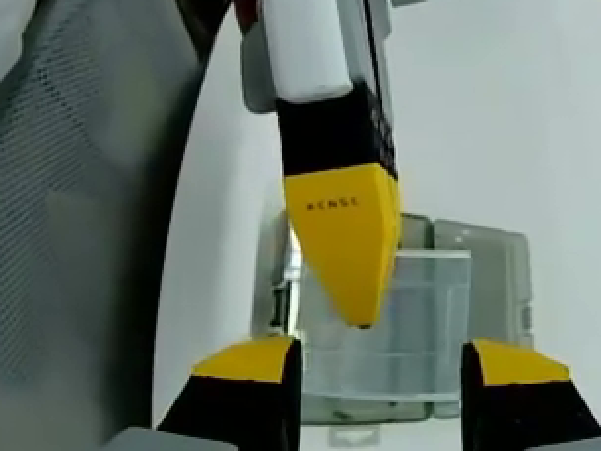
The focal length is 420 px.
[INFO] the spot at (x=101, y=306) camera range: 26.6cm.
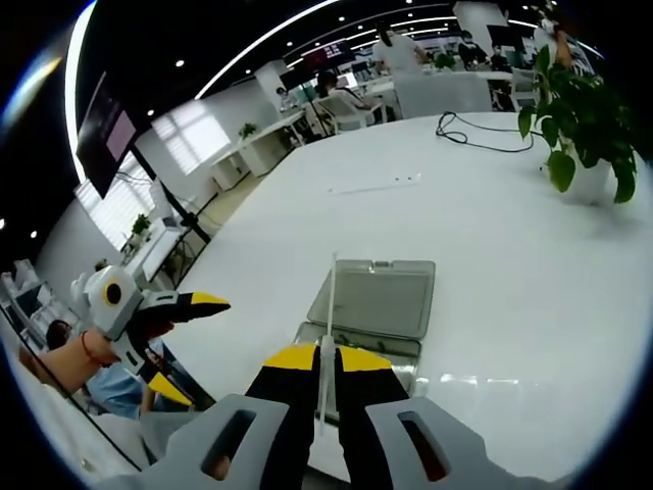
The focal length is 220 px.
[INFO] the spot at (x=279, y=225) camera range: 59.9cm.
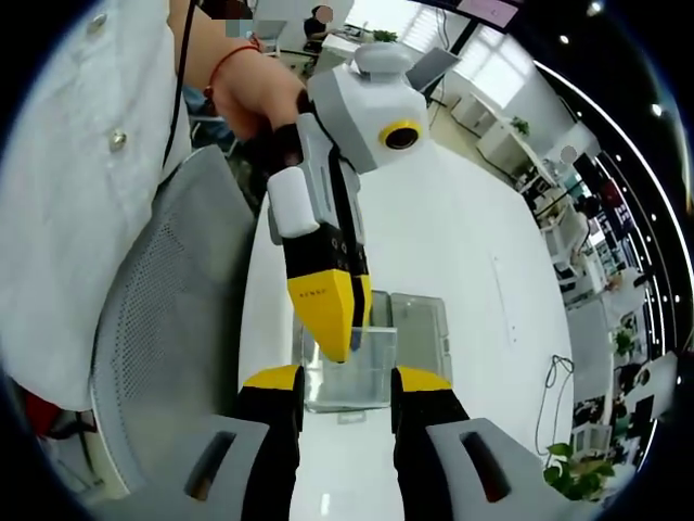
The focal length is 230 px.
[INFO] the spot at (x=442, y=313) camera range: 35.6cm.
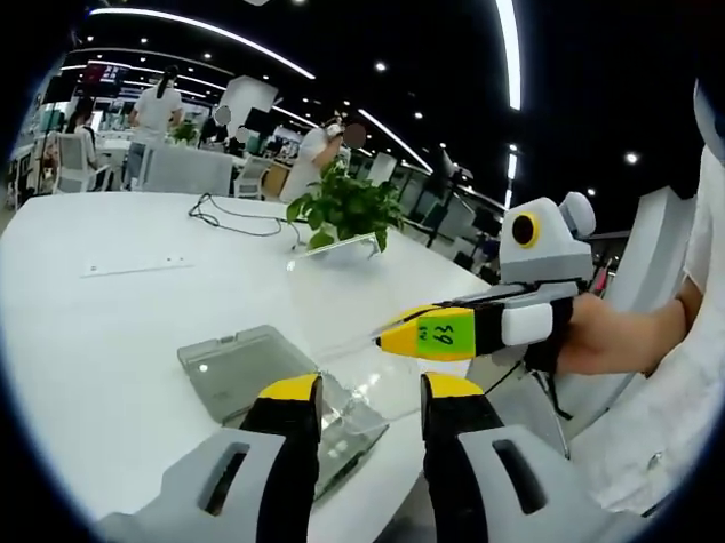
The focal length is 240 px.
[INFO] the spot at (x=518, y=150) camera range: 315.5cm.
